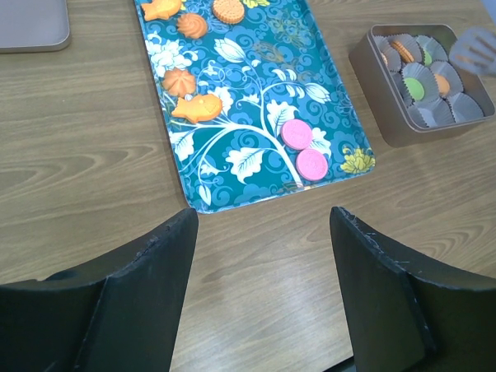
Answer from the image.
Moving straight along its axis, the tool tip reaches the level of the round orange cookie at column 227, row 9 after 39.8 cm.
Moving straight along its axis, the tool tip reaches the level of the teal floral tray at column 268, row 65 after 33.7 cm.
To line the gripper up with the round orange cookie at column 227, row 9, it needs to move 5.2 cm to the left.
